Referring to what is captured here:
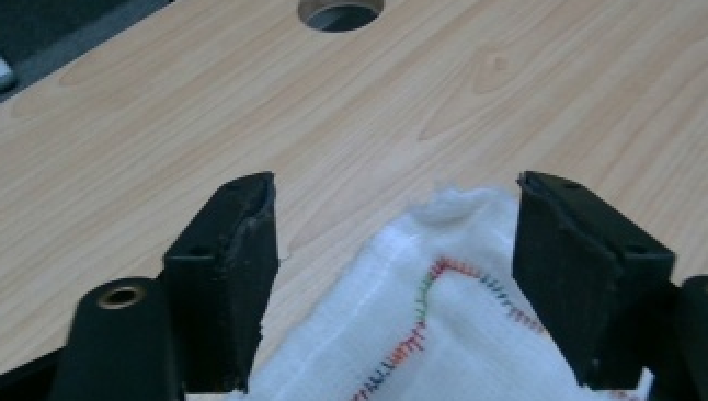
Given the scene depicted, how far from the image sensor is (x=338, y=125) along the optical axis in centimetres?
22.3

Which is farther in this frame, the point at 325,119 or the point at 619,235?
the point at 325,119

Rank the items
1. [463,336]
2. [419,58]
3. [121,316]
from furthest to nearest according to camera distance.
[419,58], [463,336], [121,316]

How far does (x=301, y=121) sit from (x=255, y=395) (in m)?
0.12

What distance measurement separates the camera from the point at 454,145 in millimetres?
210

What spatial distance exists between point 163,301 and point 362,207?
0.421 feet

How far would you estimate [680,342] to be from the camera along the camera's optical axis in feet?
0.23

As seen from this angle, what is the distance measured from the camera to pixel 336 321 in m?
0.17

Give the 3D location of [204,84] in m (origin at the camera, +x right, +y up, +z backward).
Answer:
(-0.076, 0.059, -0.249)

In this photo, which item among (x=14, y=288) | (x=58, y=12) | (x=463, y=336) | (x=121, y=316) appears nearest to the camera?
(x=121, y=316)

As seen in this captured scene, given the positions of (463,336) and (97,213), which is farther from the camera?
(97,213)

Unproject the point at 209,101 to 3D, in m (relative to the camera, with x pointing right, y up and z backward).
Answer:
(-0.072, 0.049, -0.242)

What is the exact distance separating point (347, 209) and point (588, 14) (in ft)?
0.56

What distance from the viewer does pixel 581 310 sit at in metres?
0.08

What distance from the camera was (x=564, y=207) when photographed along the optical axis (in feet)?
0.30

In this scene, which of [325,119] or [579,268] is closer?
[579,268]

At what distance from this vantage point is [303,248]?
188mm

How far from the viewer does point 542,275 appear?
0.325 ft

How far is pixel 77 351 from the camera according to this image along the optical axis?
0.204ft

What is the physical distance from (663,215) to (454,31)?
137 mm

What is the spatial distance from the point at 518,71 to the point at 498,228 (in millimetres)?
92

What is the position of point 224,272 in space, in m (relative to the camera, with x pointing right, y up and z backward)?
(-0.020, -0.011, -0.075)

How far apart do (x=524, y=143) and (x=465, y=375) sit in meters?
0.10
